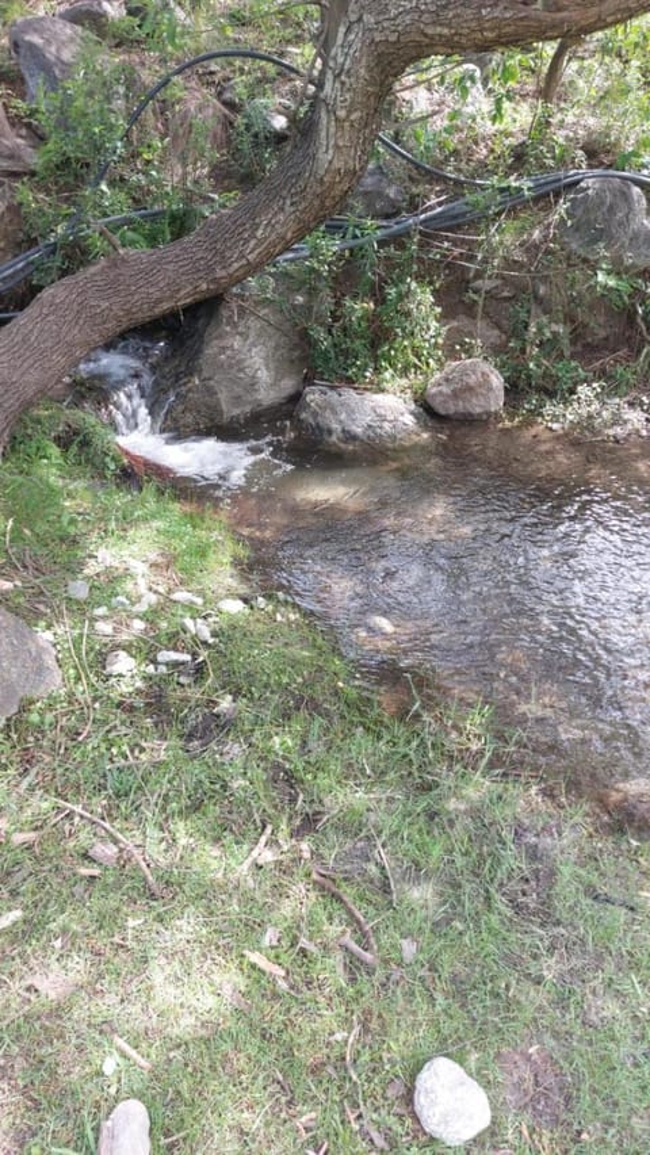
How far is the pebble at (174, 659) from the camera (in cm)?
272.7
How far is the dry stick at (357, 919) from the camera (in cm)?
206.6
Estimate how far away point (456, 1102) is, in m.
1.679
